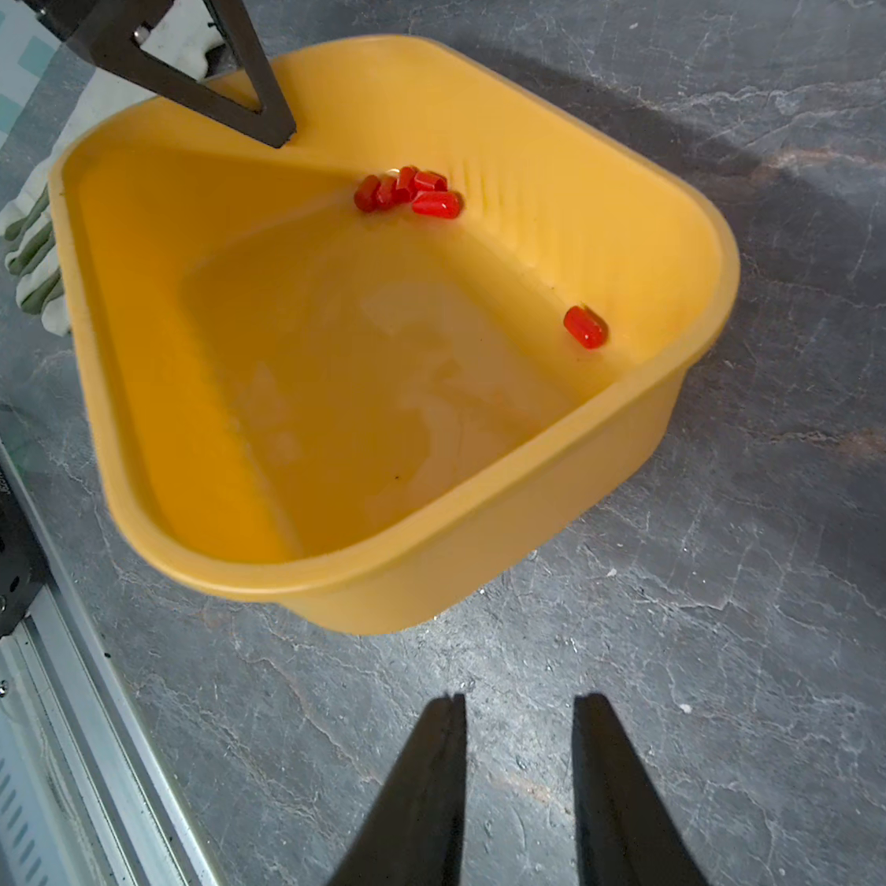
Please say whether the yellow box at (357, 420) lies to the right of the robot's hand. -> No
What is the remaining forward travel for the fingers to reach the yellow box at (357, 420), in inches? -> Close to 5.5 inches.
